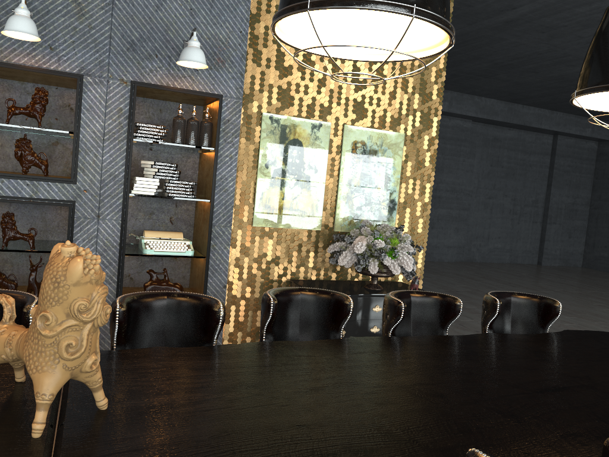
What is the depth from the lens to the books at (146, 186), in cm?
447.5
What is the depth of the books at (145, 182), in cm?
446.5
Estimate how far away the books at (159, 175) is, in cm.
456.0
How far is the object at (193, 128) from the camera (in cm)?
451.5
